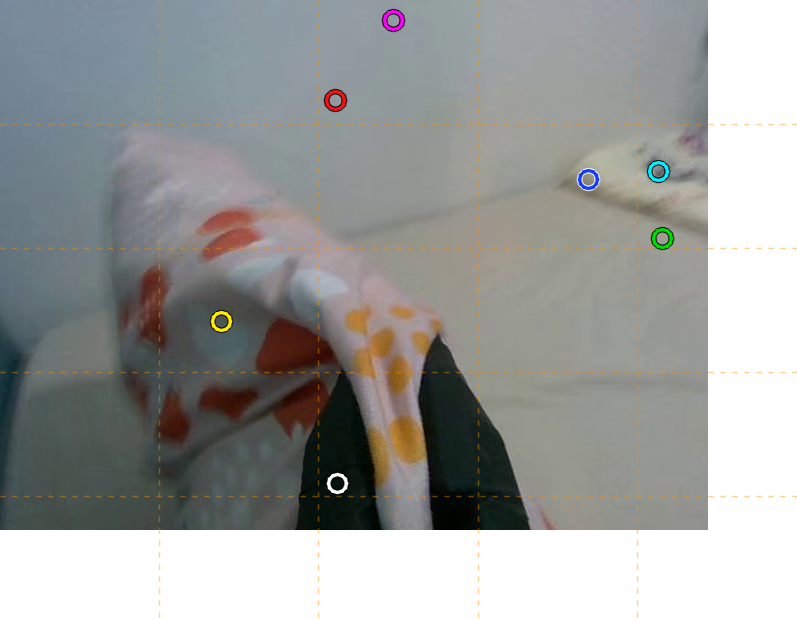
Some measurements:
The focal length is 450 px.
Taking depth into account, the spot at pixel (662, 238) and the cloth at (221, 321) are 995 millimetres apart.
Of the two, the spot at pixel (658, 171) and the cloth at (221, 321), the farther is the spot at pixel (658, 171).
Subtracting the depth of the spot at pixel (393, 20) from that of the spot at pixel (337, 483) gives -729 millimetres.
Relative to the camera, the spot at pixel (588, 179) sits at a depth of 1092 millimetres.
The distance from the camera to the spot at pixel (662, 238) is 906 millimetres.
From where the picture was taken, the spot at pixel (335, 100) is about 807 millimetres away.
